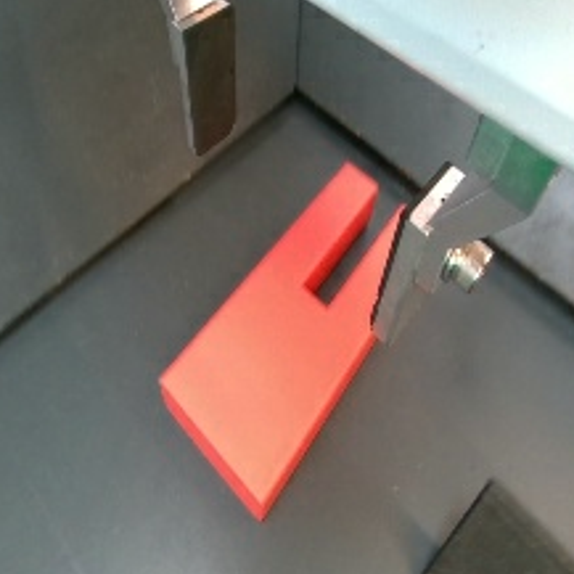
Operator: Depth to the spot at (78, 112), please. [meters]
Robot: 0.22 m.
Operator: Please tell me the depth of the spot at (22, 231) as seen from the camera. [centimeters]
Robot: 21 cm.
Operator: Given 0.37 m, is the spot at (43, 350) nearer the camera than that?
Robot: Yes.
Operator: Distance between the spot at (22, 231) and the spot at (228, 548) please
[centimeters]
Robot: 16 cm.
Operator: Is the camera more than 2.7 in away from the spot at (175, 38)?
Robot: Yes.
